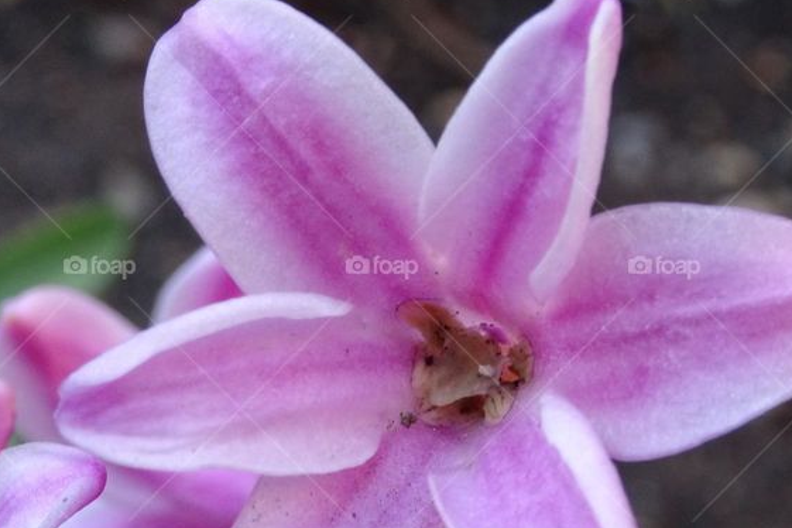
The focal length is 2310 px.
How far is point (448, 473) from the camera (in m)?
0.101
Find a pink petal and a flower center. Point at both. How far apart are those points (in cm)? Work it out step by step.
Pink petal: pixel (244, 390), depth: about 9.9 cm
Flower center: pixel (463, 367), depth: about 10.6 cm
Offset in the image plane: about 1.0 cm
Depth offset = 10.6 - 9.9 = 0.7 cm
Straight-line distance = sqrt(offset in the image plane^2 + depth offset^2) = sqrt(1.0^2 + 0.7^2) = 1.2 cm
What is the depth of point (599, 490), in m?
0.094
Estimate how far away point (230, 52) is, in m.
0.099
